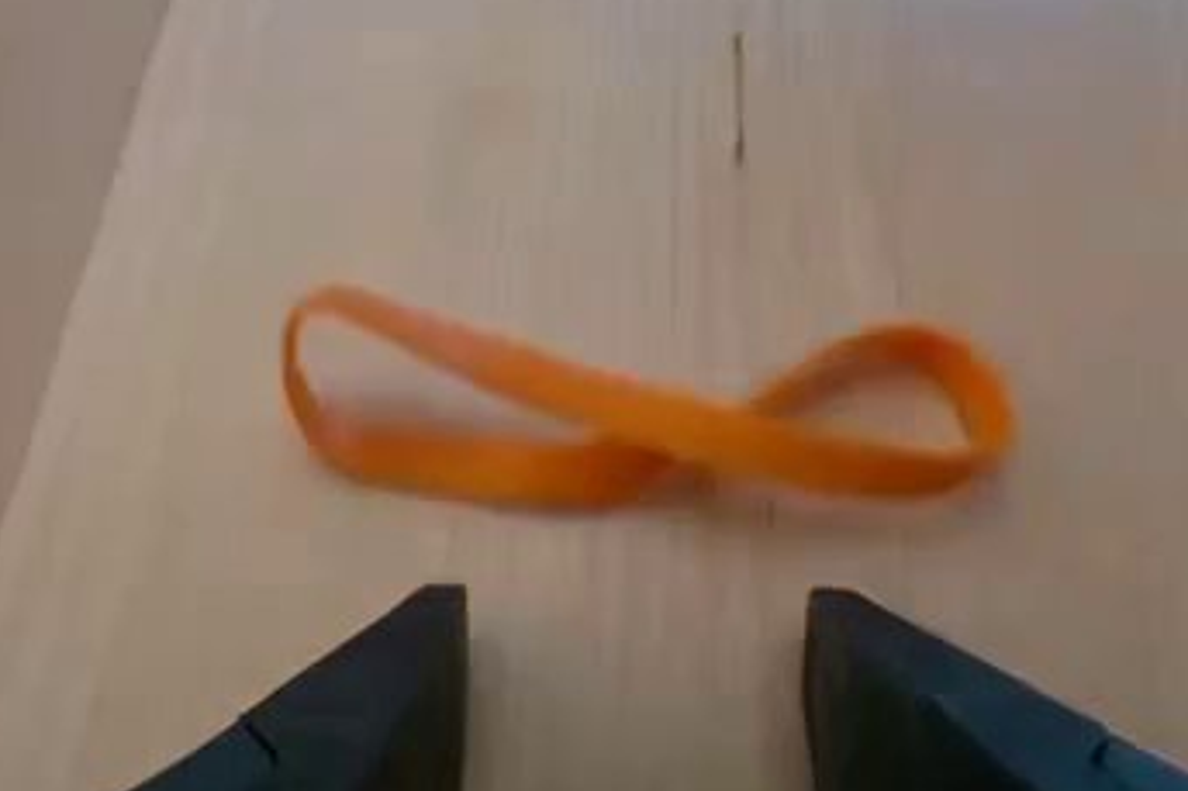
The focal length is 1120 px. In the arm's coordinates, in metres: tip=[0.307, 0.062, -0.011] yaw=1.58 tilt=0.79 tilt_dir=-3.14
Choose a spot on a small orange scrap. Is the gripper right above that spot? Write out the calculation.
Small orange scrap: at (671, 430)
Spot straight below the gripper: (642, 637)
Gap right in the image: about 0.003 m
Gap up in the image: about 0.019 m
Image right, in the arm's axes = (cos(yaw), sin(yaw)) = (cos(1.58), sin(1.58)) = (-0.009, 1.000)
Image up, in the arm's axes = (-sin(yaw), cos(yaw)) = (-1.000, -0.009)
Move = gap right * image right + gap up * image up = 0.003 * (-0.009, 1.000) + 0.019 * (-1.000, -0.009) = (-0.019, 0.003) m
New position = tip + move = (0.307, 0.062) + (-0.019, 0.003) = (0.288, 0.065) m
Distance to move = sqrt((-0.019)^2 + 0.003^2) = 0.019 m
Lined up (within 0.02 m)? 0.019 < 0.02, so yes
